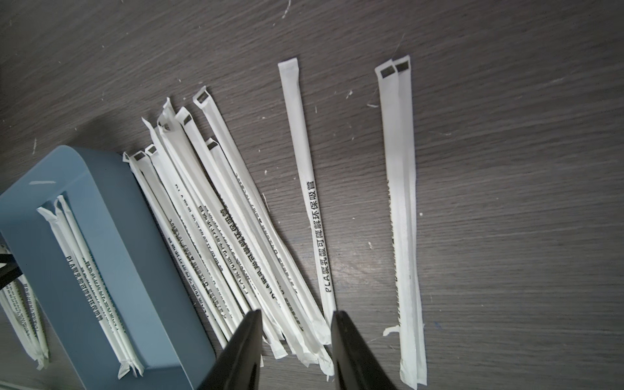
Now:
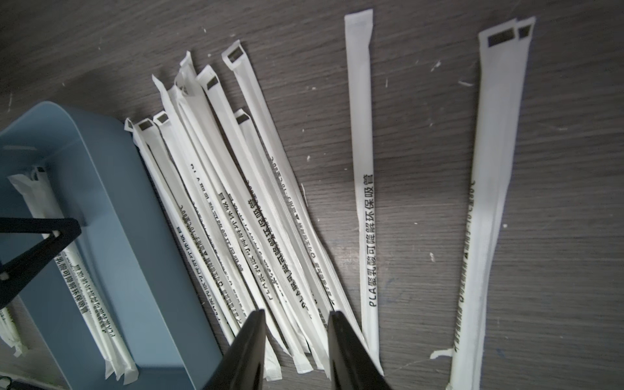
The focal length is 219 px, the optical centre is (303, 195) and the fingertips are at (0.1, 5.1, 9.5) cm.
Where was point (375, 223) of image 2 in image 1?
[321, 221]
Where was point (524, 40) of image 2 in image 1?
[405, 72]
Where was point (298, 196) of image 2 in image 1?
[260, 203]
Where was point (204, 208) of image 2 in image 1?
[188, 220]
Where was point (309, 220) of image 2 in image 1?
[270, 223]
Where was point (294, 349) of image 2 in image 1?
[270, 337]
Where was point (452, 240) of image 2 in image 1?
[383, 230]
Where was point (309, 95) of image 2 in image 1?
[261, 123]
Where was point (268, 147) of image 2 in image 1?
[233, 166]
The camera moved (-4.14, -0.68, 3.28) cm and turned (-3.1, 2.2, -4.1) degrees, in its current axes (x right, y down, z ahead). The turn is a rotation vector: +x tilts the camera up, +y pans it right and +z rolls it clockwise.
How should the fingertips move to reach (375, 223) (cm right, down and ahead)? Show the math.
Match in image 1: (321, 221)
Lens distortion: small
With the camera's turn undone = (321, 221) rotated by (3.1, -2.2, 4.1) degrees = (311, 210)
Shift in x = 311 − 375 = -64 px
Pixels from centre = 311 − 303 = 8 px
Depth = (focal length × move right − pixels from centre × move ahead) ÷ shift = (219 × (-4.14) − 8 × 3.28) ÷ (-64) = (-906.66 − 26.24) ÷ (-64) = -932.9 ÷ (-64) = 14.6 cm
Right of the camera ≈ 4.8 cm
Down from the camera ≈ 1.7 cm
From the fingertips = (right, down, depth) − fingertips = (4.8, 1.7, 14.6) − (0.1, 5.1, 9.5) = (4.7, -3.4, 5.1) cm
Is that point where the fingertips would close? no
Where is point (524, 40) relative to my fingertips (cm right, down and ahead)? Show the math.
Match in image 1: (405, 72)
Lens distortion: small
With the camera's turn undone = (405, 72) rotated by (3.1, -2.2, 4.1) degrees = (407, 66)
Shift in x = 407 − 524 = -117 px
Pixels from centre = 407 − 303 = 104 px
Depth = (focal length × move right − pixels from centre × move ahead) ÷ shift = (219 × (-4.14) − 104 × 3.28) ÷ (-117) = (-906.66 − 341.12) ÷ (-117) = -1247.78 ÷ (-117) = 10.7 cm
Right of the camera ≈ 10.9 cm
Down from the camera ≈ -7.1 cm
From the fingertips = (right, down, depth) − fingertips = (10.9, -7.1, 10.7) − (0.1, 5.1, 9.5) = (10.8, -12.2, 1.2) cm
Is that point where the fingertips would close? no
